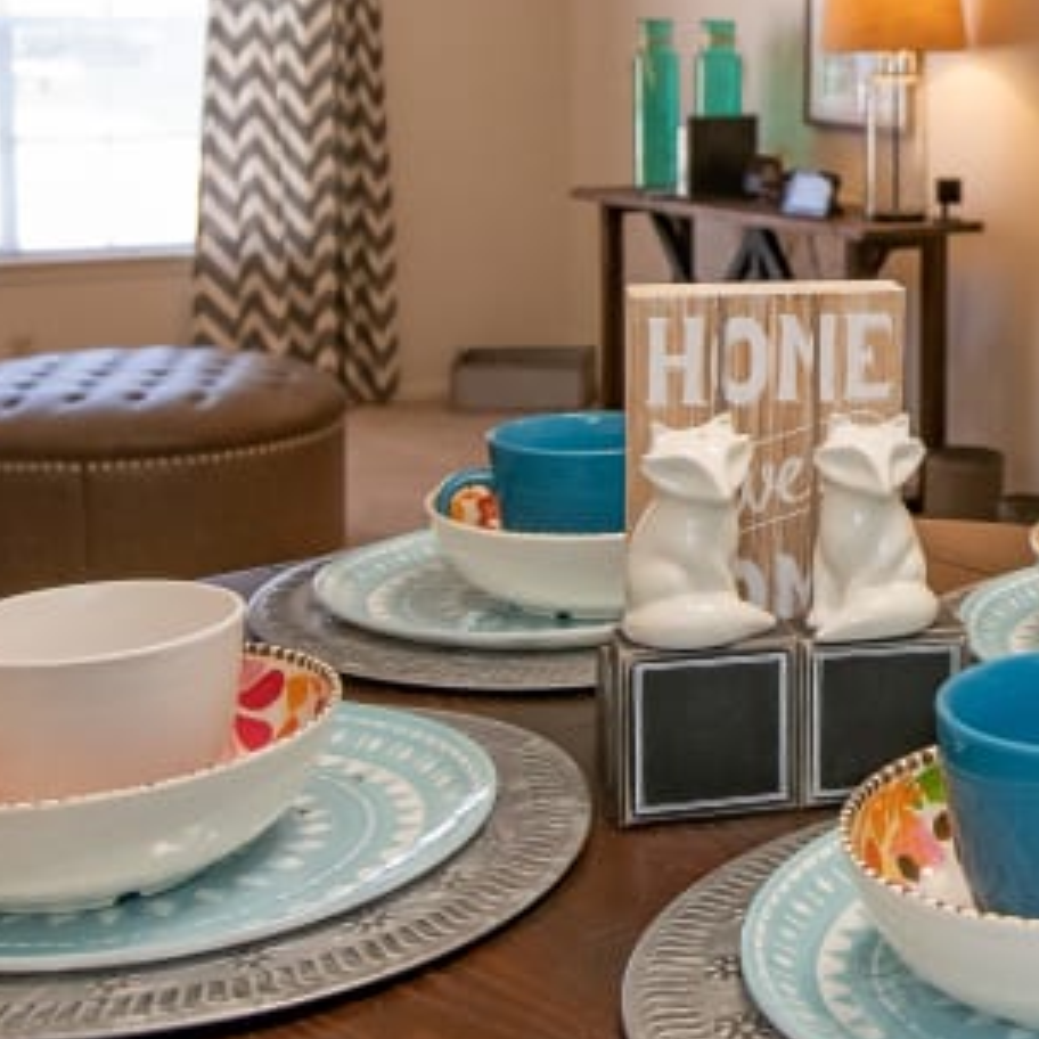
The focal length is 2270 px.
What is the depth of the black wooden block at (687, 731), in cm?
105.7
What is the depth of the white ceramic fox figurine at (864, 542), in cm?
109.3
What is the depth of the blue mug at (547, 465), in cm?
134.0
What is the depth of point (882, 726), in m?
1.071
